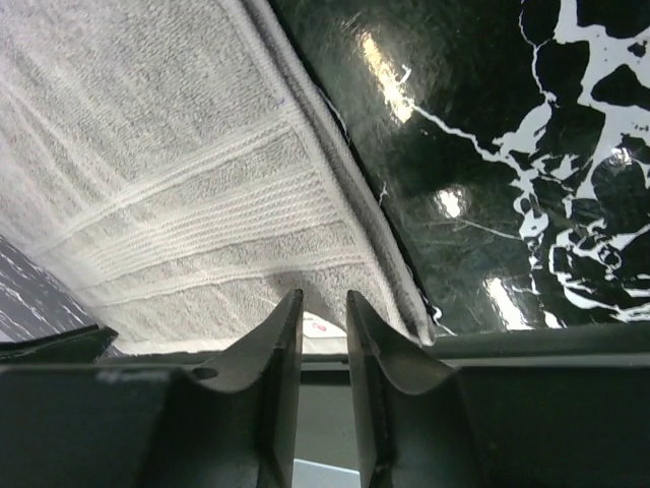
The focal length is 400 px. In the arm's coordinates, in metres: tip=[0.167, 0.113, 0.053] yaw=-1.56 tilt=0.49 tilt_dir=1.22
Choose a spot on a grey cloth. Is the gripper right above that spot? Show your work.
Grey cloth: pixel (181, 180)
Going straight down, the gripper lands at: (368, 234)
Error right in the image ~ -0.106 m
Error up in the image ~ 0.003 m
Image right, in the arm's axes = (cos(yaw), sin(yaw)) = (cos(-1.56), sin(-1.56)) = (0.011, -1.000)
Image up, in the arm's axes = (-sin(yaw), cos(yaw)) = (1.000, 0.011)
Move = error right * image right + error up * image up = -0.106 * (0.011, -1.000) + 0.003 * (1.000, 0.011) = (0.002, 0.106) m
Goal = tip + move = (0.167, 0.113) + (0.002, 0.106) = (0.169, 0.219) m
Length of the move = sqrt(0.002**2 + 0.106**2) = 0.106 m
Lined up (within 0.02 m)? 0.106 >= 0.02, so no
